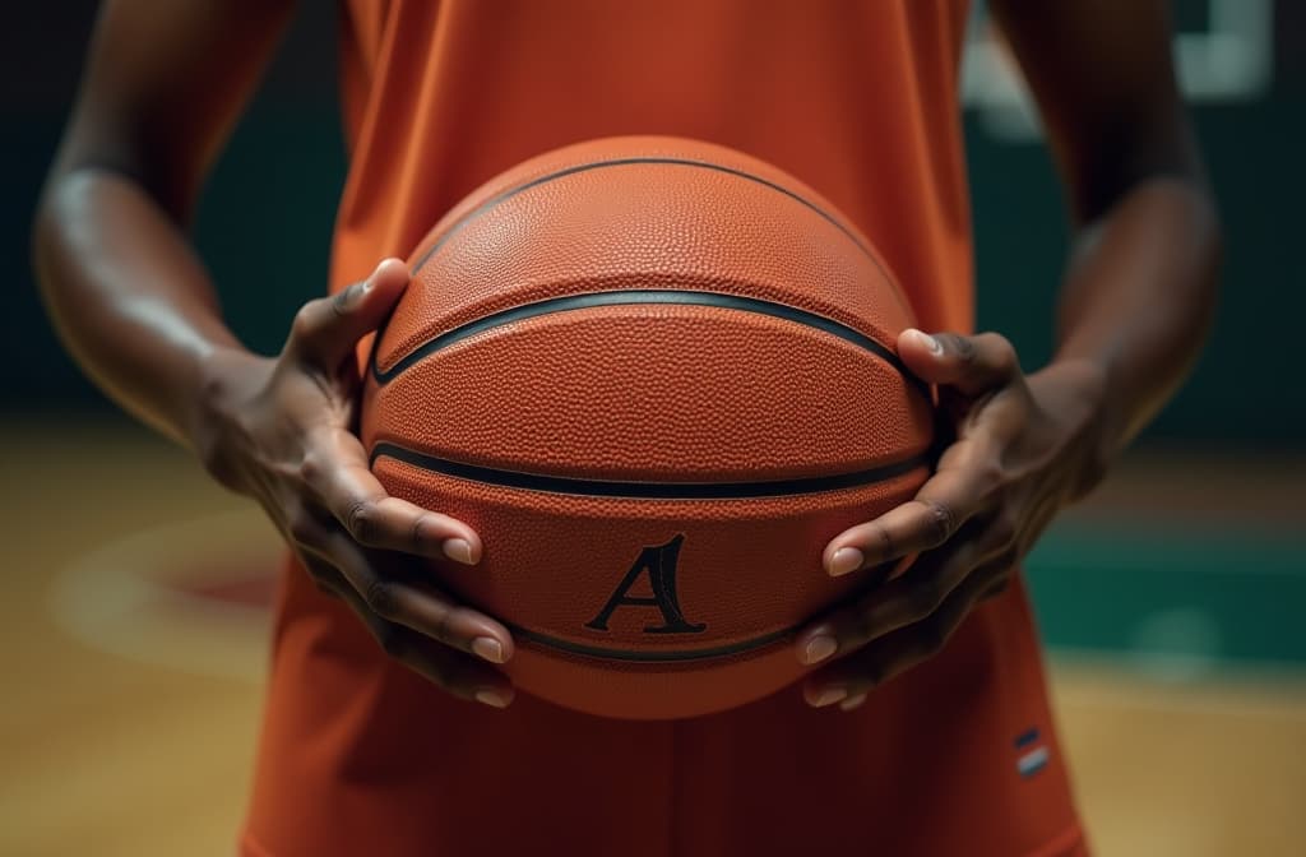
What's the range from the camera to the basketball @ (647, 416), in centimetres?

About 84.6 cm.

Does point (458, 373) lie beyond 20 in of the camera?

Yes

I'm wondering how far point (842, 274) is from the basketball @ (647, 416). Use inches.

roughly 4.6 in

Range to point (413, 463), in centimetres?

Close to 88.1 cm.

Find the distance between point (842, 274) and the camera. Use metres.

Looks like 0.902 m.

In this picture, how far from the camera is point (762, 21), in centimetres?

Depth: 96.9 cm.

